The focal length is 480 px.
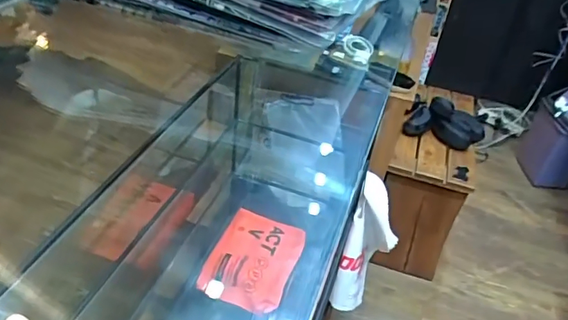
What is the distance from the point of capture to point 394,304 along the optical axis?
1.749 meters

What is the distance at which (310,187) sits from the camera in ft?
4.660

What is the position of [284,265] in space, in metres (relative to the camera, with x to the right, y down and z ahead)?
(0.002, 0.270, 1.232)

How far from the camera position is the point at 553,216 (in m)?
2.343

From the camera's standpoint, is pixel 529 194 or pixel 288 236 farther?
pixel 529 194

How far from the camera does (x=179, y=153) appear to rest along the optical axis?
1411mm

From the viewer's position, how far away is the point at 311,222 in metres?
1.390

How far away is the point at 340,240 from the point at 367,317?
0.518 m

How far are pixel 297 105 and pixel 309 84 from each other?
0.071m

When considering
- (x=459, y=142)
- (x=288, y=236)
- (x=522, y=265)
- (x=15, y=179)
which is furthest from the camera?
(x=15, y=179)

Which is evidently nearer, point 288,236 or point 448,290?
point 288,236

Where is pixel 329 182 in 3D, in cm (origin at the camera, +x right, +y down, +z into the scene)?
(13.3, 6.4, 138.8)

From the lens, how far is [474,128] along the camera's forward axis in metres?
1.707

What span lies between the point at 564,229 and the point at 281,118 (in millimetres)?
1648

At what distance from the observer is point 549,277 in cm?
198.9

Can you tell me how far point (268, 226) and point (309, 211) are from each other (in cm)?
14.0

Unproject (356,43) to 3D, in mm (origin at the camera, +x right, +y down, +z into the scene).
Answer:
(230, -368, 1513)

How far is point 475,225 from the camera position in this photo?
84.28 inches

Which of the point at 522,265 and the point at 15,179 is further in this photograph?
the point at 15,179

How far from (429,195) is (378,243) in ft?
1.435

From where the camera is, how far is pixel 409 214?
5.714 feet

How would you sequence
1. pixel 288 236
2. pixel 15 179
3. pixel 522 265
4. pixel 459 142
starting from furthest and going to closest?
pixel 15 179 > pixel 522 265 > pixel 459 142 > pixel 288 236

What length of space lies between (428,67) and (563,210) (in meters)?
0.995
